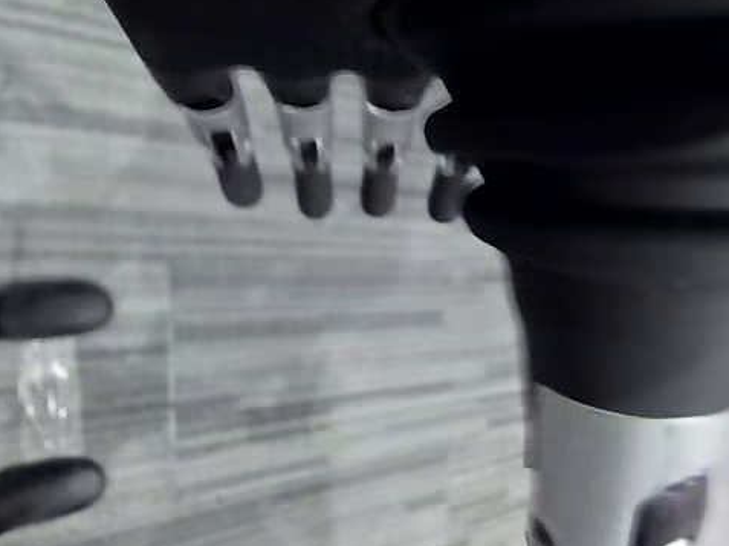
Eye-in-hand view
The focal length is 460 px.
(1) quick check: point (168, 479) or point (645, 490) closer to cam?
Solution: Point (645, 490)
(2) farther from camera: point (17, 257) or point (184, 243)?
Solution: Point (184, 243)
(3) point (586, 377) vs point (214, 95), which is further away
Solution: Point (214, 95)
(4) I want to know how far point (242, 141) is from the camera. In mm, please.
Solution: 134 millimetres
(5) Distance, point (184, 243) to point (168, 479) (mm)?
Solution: 316 millimetres
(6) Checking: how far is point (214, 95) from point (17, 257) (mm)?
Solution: 566 millimetres
